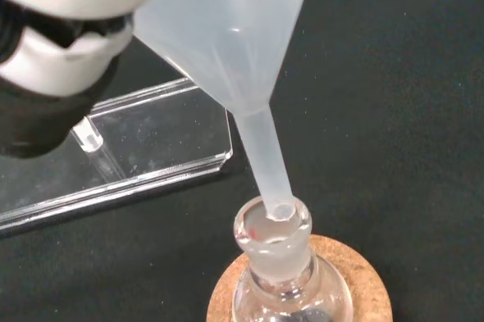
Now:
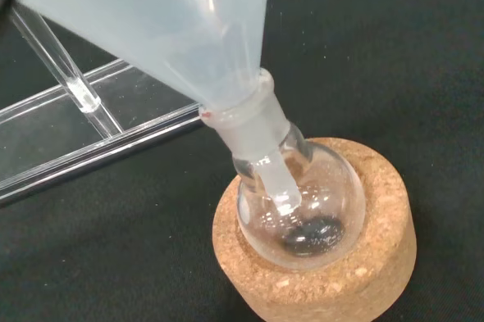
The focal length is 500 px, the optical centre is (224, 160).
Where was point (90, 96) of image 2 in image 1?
[93, 135]
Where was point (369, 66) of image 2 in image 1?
[366, 150]
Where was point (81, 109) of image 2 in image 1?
[82, 147]
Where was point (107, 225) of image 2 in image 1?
[102, 279]
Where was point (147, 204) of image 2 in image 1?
[142, 262]
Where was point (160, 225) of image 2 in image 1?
[153, 288]
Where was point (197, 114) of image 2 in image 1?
[197, 171]
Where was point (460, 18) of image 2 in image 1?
[456, 114]
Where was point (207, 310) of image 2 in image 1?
out of view
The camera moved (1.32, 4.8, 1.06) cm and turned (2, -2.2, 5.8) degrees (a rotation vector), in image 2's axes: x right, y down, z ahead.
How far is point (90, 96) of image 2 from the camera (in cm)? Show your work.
Same point in image 1: (93, 135)
Lens distortion: small
Without the rotation = (93, 135) rotated by (-2, 2.2, -5.8) degrees = (112, 165)
Parallax in y = 165 − 96 = 69 px
Pixels from centre = 165 − 160 = 5 px
Depth = (focal length × move down − pixels from centre × move ahead) / parallax = (500 × 4.8 − 5 × 1.06) / 69 = (2400 − 5.3) / 69 = 2394.7 / 69 = 34.7 cm
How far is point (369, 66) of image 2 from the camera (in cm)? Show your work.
Same point in image 1: (366, 150)
Lens distortion: small
Without the rotation = (366, 150) rotated by (-2, 2.2, -5.8) degrees = (386, 152)
Parallax in y = 152 − 66 = 86 px
Pixels from centre = 152 − 160 = -8 px
Depth = (focal length × move down − pixels from centre × move ahead) / parallax = (500 × 4.8 − (-8) × 1.06) / 86 = (2400 − (-8.48)) / 86 = 2408.48 / 86 = 28.0 cm
